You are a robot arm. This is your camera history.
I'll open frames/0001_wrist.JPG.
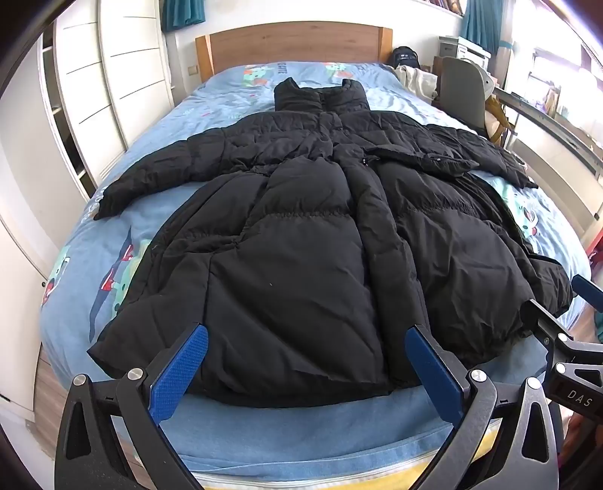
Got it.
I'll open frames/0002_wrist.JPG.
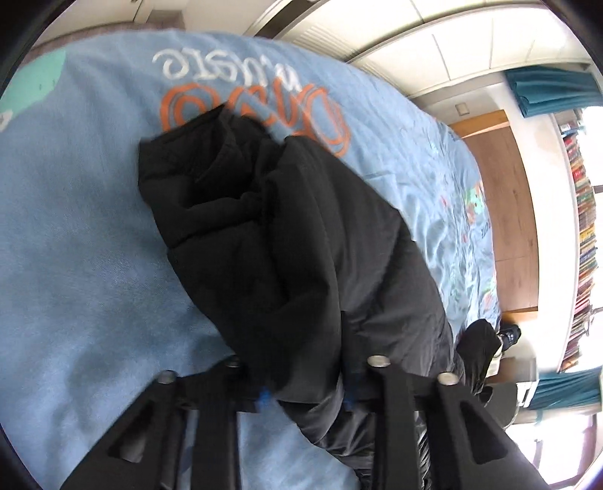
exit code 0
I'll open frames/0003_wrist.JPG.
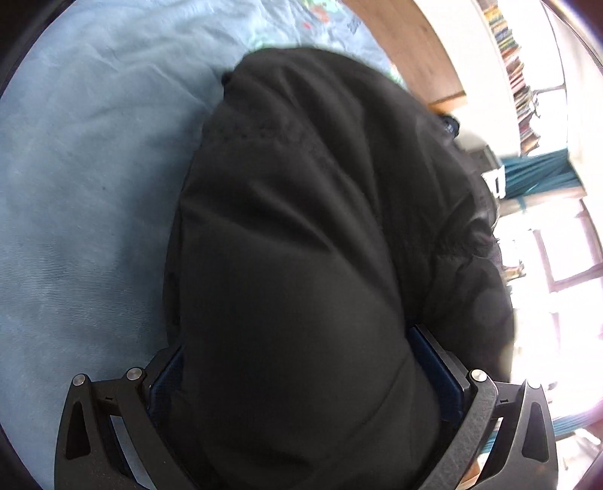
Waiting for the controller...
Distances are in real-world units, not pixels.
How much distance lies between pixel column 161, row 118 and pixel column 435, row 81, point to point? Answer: Estimated: 165.8 cm.
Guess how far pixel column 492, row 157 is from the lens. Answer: Somewhere near 128.5 cm.
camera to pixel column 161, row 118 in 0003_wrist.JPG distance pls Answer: Pixel column 161, row 118 in 0003_wrist.JPG sits about 10.1 cm away.
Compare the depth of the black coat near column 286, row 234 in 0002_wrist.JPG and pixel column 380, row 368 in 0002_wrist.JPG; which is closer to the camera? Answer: Should be pixel column 380, row 368 in 0002_wrist.JPG.
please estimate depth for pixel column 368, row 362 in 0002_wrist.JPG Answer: About 7.6 cm from the camera.
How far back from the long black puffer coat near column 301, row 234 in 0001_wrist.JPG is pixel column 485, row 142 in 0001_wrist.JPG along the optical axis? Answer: Something like 19.5 cm.
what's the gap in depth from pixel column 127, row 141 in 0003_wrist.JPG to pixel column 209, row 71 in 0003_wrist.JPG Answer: Estimated 4.6 cm.
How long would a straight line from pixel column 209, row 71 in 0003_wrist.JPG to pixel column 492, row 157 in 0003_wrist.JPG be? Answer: Around 205.9 cm, point to point.
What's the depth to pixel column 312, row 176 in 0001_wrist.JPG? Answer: 27.6 cm or so.
